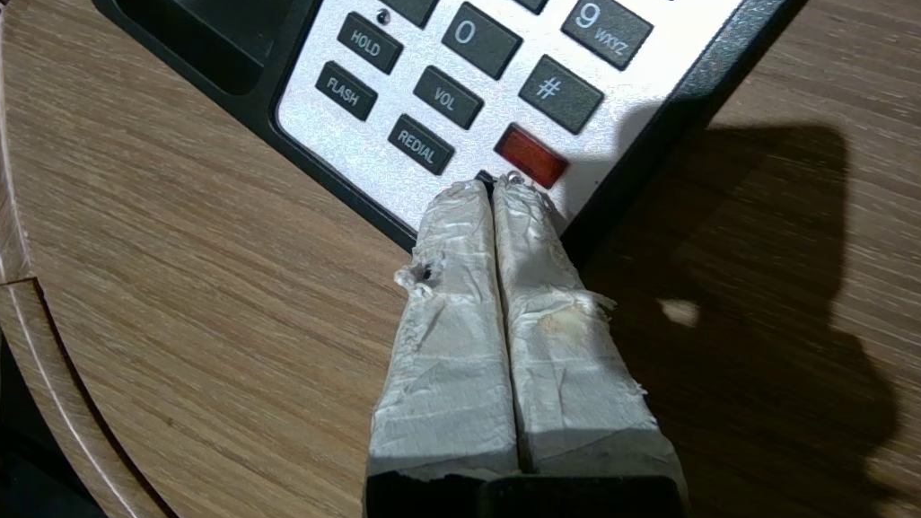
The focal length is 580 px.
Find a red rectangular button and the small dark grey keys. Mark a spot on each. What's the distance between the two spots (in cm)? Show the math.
Red rectangular button: at (530, 156), depth ≈ 11.9 cm
Small dark grey keys: at (481, 45), depth ≈ 11.7 cm
Offset in the image plane ≈ 2.5 cm
Depth offset = 11.9 - 11.7 = 0.2 cm
Total distance = sqrt(offset in the image plane^2 + depth offset^2) = sqrt(2.5^2 + 0.2^2) = 2.5 cm
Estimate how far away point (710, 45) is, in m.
0.103
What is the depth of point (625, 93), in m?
0.110
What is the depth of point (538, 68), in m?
0.114
